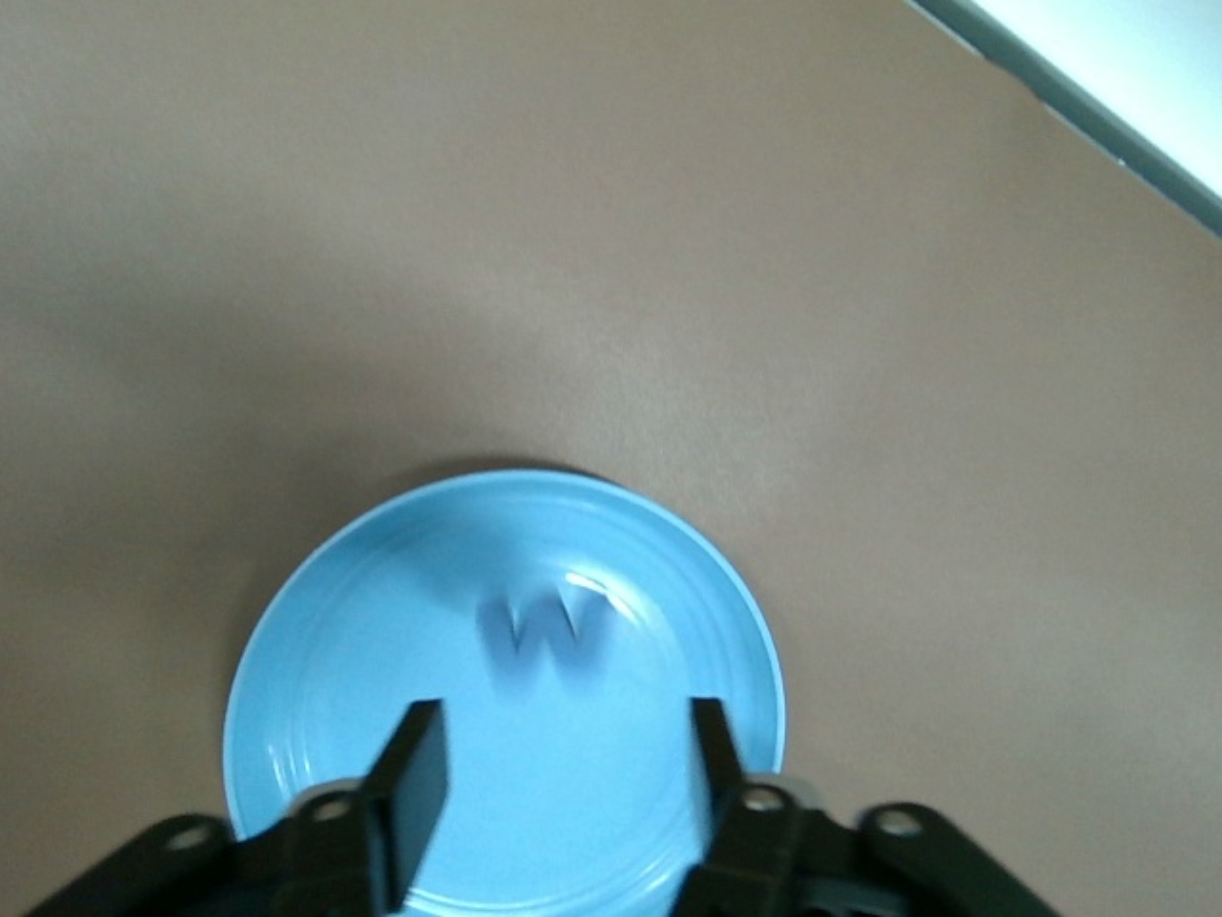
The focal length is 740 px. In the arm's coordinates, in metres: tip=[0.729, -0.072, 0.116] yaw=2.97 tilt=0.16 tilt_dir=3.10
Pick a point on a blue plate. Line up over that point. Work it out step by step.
Blue plate: at (325, 652)
Spot straight below the gripper: (534, 595)
Error right in the image ≈ -0.073 m
Error up in the image ≈ -0.016 m
Image right, in the arm's axes = (cos(yaw), sin(yaw)) = (cos(2.97), sin(2.97)) = (-0.985, 0.171)
Image up, in the arm's axes = (-sin(yaw), cos(yaw)) = (-0.171, -0.985)
Move = error right × image right + error up × image up = -0.073 × (-0.985, 0.171) + (-0.016) × (-0.171, -0.985) = (0.075, 0.003) m
Target = tip + move = (0.729, -0.072) + (0.075, 0.003) = (0.804, -0.069) m
Distance to move = √(0.075² + 0.003²) = 0.075 m
Lined up already (within 0.02 m)? 0.075 ≥ 0.02, so no
